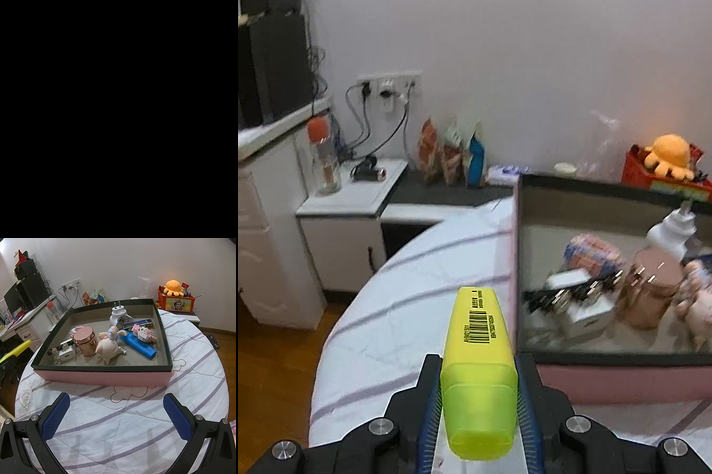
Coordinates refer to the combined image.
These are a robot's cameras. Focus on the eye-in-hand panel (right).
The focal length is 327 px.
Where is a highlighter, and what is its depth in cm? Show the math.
Location: (480, 355)
Edges: (440, 374), (517, 374)
Span in pixels = 517 - 440 = 77 px
Actual span: about 2.5 cm
Depth = focal length * actual span / span in pixels = 327 * 2.5 / 77 = 10.6 cm
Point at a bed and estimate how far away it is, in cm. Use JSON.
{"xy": [398, 302], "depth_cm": 27.2}
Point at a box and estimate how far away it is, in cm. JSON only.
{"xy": [641, 376], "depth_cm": 17.5}
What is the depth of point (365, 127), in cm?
111.4
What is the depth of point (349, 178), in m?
1.075
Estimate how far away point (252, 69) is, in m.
0.654
